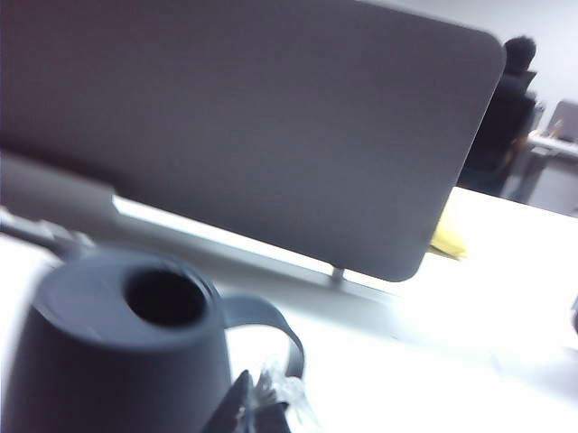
For this image, determine the depth of the spot at x=211, y=397.
A. 19.6 cm
B. 9.0 cm
C. 4.2 cm
D. 1.9 cm
Answer:
A
For the spot at x=479, y=159 and the spot at x=312, y=15, whose distance to the camera is larger?
A. the spot at x=479, y=159
B. the spot at x=312, y=15
Answer:
A
What's the depth to the spot at x=145, y=32?
A. 84.5 cm
B. 50.0 cm
Answer:
B
The spot at x=173, y=349 or the spot at x=336, y=56, which one's closer?
A. the spot at x=336, y=56
B. the spot at x=173, y=349
Answer:
B
Give me the range from the camera to the spot at x=524, y=83.
A. 132.6 cm
B. 271.0 cm
C. 64.8 cm
Answer:
B
need distance the spot at x=145, y=32 to the spot at x=211, y=397
A. 23.6 cm
B. 45.6 cm
Answer:
B
Distance between the spot at x=312, y=15 and the spot at x=479, y=159 please
A. 832.7 cm
B. 295.8 cm
C. 1397.0 cm
D. 496.3 cm
Answer:
B
